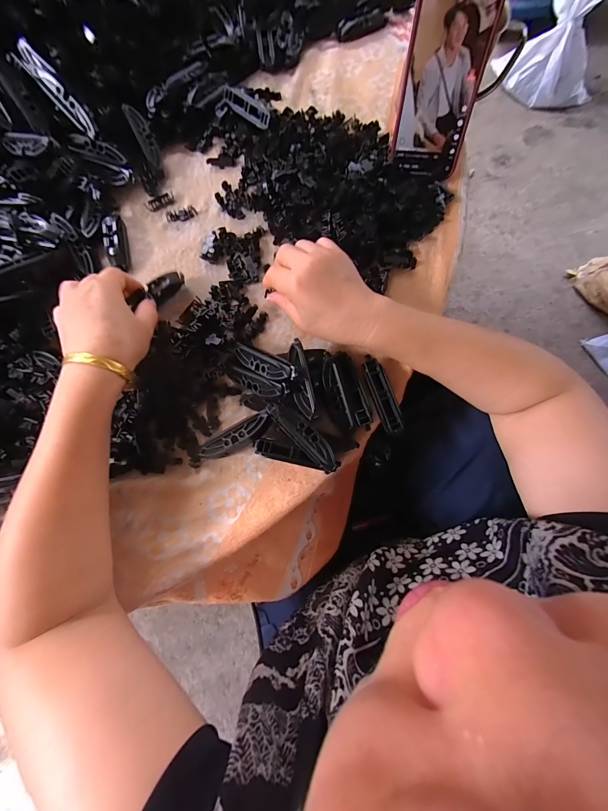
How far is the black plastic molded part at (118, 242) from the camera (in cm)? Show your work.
Opposite edges: (112, 213), (122, 270)
Physical size ≈ 6.5 cm
Apparent size = √((122 − 112)² + (270 − 213)²) = 58 px
Focal length ≈ 310 px
Depth = focal length × physical size / apparent size = 310 × 6.5 / 58 = 34.7 cm
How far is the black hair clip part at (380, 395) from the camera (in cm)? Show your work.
Opposite edges: (366, 355), (397, 434)
Physical size ≈ 8.2 cm
Apparent size = √((397 − 366)² + (434 − 355)²) = 85 px
Depth = focal length × physical size / apparent size = 310 × 8.2 / 85 = 29.9 cm
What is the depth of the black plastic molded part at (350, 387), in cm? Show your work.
Opposite edges: (329, 355), (357, 429)
Physical size ≈ 7.5 cm
Apparent size = √((357 − 329)² + (429 − 355)²) = 79 px
Depth = focal length × physical size / apparent size = 310 × 7.5 / 79 = 29.4 cm
